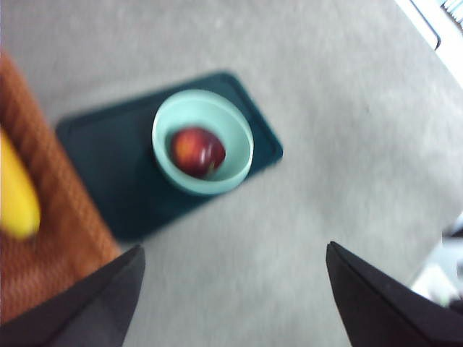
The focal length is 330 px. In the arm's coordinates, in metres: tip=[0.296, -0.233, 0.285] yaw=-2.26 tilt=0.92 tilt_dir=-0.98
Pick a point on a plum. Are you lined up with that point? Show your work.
Plum: pixel (197, 152)
Spot straight below the gripper: (147, 320)
Gap right in the image ≈ 0.025 m
Gap up in the image ≈ 0.172 m
Image right, in the arm's axes = (cos(yaw), sin(yaw)) = (cos(-2.26), sin(-2.26)) = (-0.636, -0.772)
Image up, in the arm's axes = (-sin(yaw), cos(yaw)) = (0.772, -0.636)
Move = gap right · image right + gap up · image up = 0.025 · (-0.636, -0.772) + 0.172 · (0.772, -0.636) = (0.117, -0.129) m
Goal = tip + move = (0.296, -0.233) + (0.117, -0.129) = (0.413, -0.362) m
Length of the move = √(0.117² + (-0.129)²) = 0.174 m
Lined up (within 0.02 m)? 0.174 ≥ 0.02, so no
